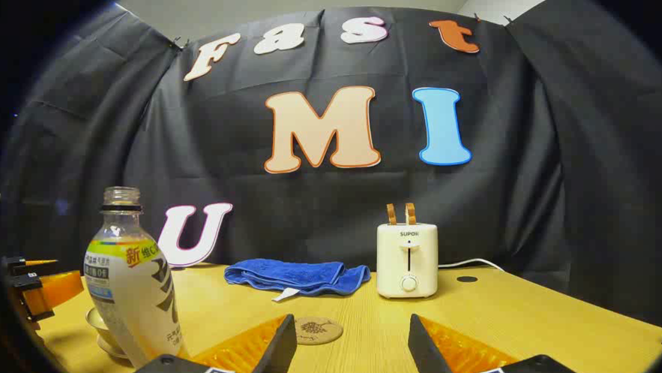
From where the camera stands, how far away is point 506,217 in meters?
0.609

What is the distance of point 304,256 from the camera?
2.501ft

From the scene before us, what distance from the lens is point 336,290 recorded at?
475 mm

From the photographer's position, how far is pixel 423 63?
72.9 cm

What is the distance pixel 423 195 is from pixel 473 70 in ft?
1.896

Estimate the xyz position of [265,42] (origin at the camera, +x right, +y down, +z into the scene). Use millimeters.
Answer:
(-319, -764, 893)

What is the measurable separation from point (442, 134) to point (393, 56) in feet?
1.325

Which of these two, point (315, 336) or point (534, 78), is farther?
point (534, 78)

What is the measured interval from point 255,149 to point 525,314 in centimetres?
91.6

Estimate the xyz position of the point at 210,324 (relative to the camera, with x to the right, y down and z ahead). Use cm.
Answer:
(-21.3, 25.0, 30.1)

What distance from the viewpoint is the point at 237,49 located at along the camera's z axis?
2.950 feet

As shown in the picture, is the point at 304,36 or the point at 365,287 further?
the point at 304,36

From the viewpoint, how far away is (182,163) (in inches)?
32.53

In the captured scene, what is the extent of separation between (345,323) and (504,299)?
1.060 feet

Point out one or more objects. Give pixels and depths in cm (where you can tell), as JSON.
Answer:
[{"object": "cup", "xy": [100, 329]}, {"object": "coaster", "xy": [318, 329], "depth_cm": 30.8}, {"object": "bottle", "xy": [130, 281]}]

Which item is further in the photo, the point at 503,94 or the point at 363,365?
the point at 503,94

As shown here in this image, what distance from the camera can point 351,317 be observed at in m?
0.358

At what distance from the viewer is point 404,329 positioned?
0.945 feet
